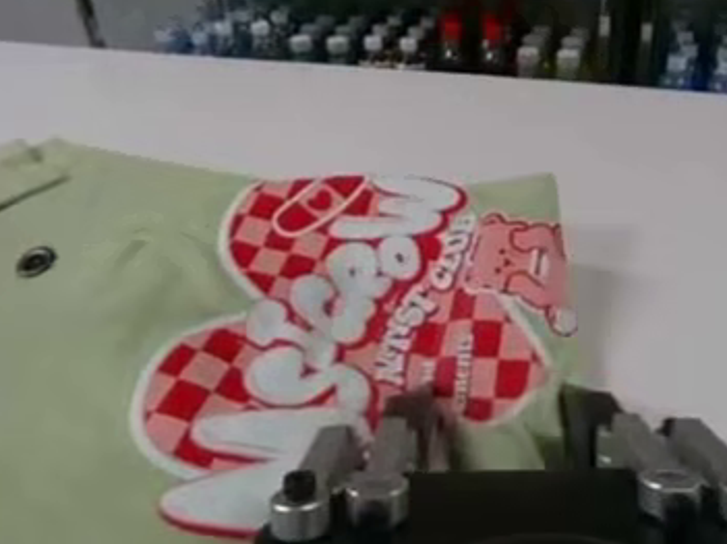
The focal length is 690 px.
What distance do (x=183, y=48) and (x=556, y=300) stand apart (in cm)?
138.3

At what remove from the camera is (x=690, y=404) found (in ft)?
0.751

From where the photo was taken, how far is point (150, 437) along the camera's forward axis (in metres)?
0.245

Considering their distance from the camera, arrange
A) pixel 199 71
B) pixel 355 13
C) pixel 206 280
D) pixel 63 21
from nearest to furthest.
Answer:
pixel 206 280 < pixel 199 71 < pixel 355 13 < pixel 63 21

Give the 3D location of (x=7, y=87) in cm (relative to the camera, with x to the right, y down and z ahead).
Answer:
(-25.6, -13.6, 55.4)

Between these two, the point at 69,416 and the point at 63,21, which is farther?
the point at 63,21

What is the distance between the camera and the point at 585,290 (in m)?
0.286

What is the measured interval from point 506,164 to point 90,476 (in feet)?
0.828

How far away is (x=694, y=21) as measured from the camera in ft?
4.036

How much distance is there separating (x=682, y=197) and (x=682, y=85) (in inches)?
34.95

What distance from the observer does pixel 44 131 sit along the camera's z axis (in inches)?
19.07

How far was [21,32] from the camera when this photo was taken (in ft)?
8.053

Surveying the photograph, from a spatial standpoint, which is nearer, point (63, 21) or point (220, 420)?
point (220, 420)

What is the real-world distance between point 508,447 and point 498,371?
0.032 meters

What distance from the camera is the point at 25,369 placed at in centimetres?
28.4

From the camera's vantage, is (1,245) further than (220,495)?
Yes

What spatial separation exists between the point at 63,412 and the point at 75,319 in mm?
48

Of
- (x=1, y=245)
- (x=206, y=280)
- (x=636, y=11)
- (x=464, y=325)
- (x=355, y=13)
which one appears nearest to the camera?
(x=464, y=325)

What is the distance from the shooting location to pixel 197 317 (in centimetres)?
28.5

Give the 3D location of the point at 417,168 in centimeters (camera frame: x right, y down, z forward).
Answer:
(3.2, -5.9, 39.0)

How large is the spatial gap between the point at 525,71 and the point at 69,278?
102.5 centimetres

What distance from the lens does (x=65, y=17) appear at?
2.352 m

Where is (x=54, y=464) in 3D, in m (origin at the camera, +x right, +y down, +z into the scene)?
(-0.099, 0.063, 0.246)
